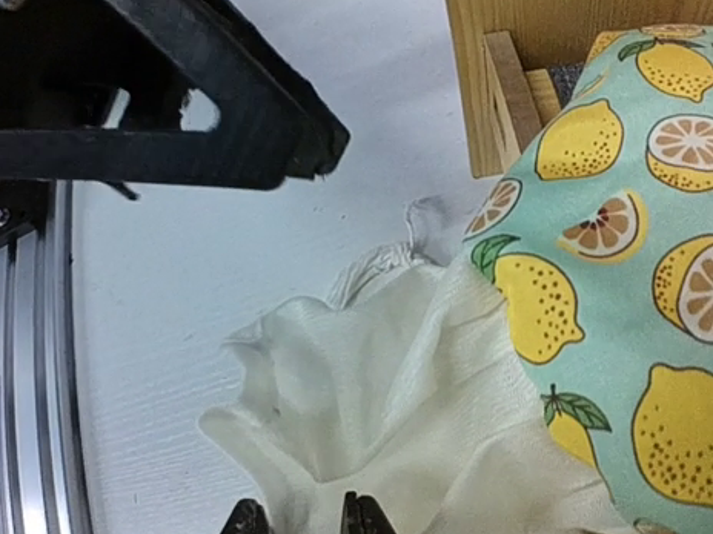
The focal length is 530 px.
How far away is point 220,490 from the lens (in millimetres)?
232

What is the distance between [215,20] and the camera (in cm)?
8.6

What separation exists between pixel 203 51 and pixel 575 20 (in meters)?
0.13

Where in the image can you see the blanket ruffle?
(406, 393)

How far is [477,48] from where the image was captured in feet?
0.56

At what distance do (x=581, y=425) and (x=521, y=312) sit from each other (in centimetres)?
2.3

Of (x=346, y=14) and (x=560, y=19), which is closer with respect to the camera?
(x=560, y=19)

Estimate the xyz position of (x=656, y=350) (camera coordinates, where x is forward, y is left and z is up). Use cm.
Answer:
(7.3, -4.7, -1.3)

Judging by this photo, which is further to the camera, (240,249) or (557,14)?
(240,249)

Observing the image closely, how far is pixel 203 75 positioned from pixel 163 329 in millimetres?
214

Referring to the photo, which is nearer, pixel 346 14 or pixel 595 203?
pixel 595 203

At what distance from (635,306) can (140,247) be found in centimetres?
28.4

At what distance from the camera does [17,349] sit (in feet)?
0.93

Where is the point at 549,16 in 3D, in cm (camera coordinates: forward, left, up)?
(15.4, -6.5, 8.2)

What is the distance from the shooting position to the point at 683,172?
86 millimetres

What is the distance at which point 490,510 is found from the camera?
0.352ft

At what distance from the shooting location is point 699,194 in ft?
0.27

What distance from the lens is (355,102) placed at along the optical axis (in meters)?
0.30
